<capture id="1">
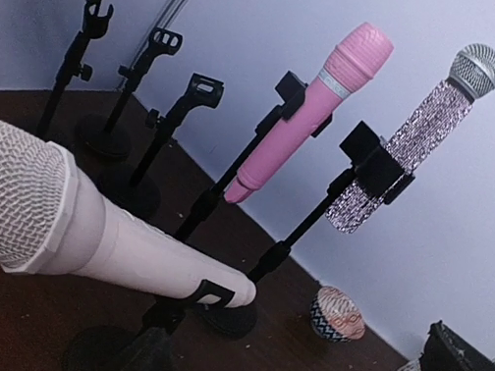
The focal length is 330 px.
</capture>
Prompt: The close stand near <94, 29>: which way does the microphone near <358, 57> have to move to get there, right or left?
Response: left

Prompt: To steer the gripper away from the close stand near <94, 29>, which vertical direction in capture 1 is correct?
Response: down

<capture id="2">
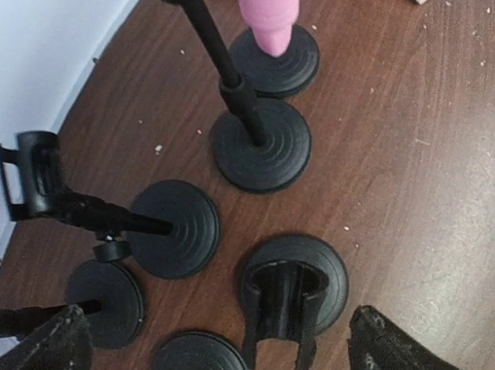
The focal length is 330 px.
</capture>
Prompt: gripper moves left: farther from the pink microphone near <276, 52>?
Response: yes

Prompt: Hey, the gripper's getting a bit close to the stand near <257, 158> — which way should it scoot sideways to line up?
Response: right

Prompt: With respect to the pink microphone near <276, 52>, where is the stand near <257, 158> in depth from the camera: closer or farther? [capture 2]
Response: farther

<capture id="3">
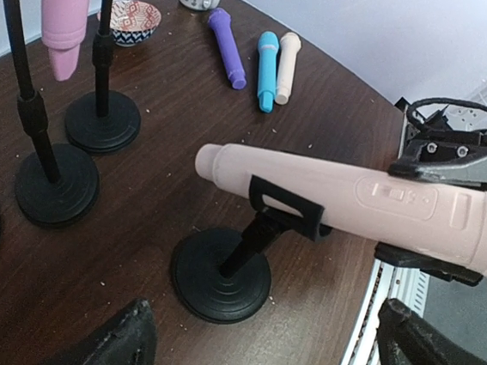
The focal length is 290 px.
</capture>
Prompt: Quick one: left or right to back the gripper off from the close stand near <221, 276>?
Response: right

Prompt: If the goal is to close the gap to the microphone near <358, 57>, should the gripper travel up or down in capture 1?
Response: up

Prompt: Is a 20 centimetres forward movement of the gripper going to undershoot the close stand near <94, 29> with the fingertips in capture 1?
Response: yes

